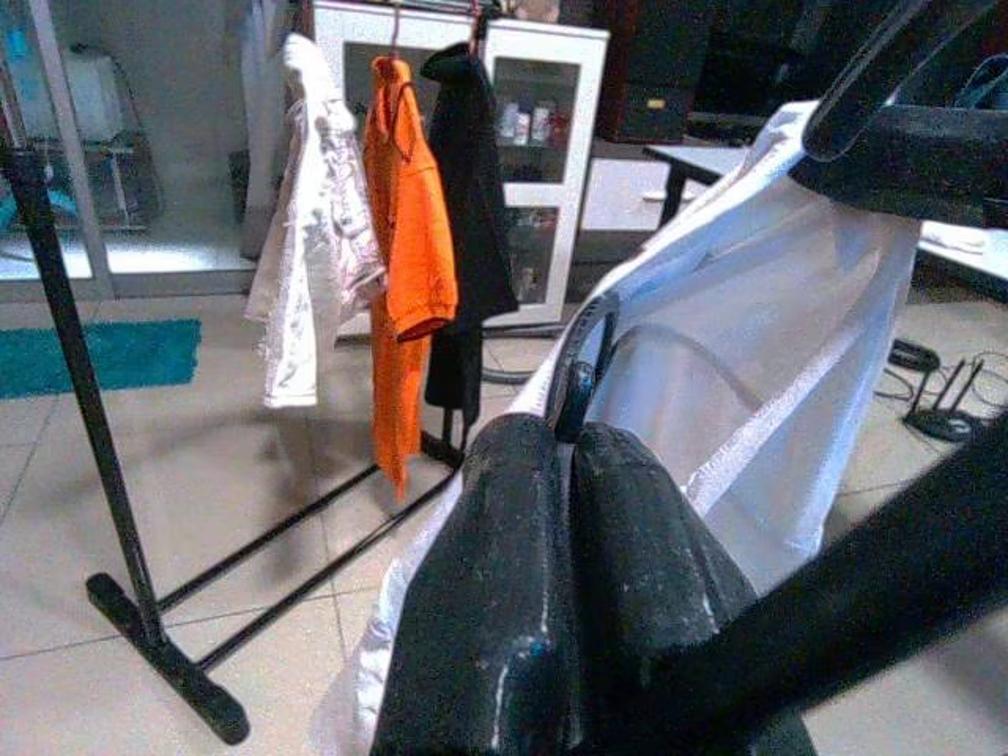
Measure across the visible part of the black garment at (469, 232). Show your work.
Physical span ≈ 62.2 cm
Edge pixels: (467, 46), (472, 422)
Span in the image = √((472 − 467)² + (422 − 46)²) = 376 px
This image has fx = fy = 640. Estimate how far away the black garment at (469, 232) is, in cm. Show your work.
Depth = focal length × physical span / span in the image = 640 × 62.2 / 376 = 105.9 cm
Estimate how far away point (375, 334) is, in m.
1.001
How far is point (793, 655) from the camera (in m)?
0.059
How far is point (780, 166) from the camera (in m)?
0.174
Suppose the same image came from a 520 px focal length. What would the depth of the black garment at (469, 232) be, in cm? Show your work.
Depth = focal length × physical span / span in the image = 520 × 62.2 / 376 = 86.0 cm
